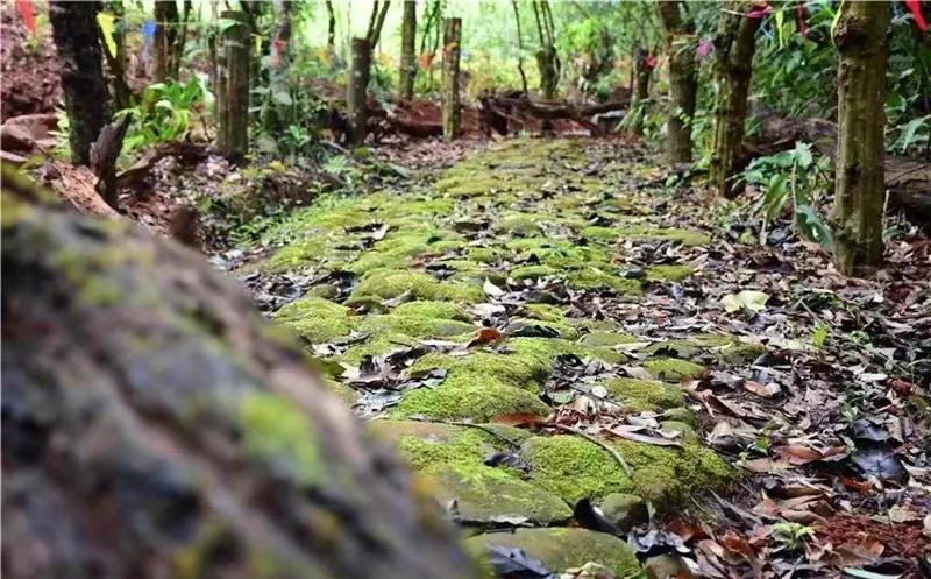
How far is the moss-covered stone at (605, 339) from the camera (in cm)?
293.0
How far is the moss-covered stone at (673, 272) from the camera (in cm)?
401.2
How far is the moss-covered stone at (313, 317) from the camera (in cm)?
298.2
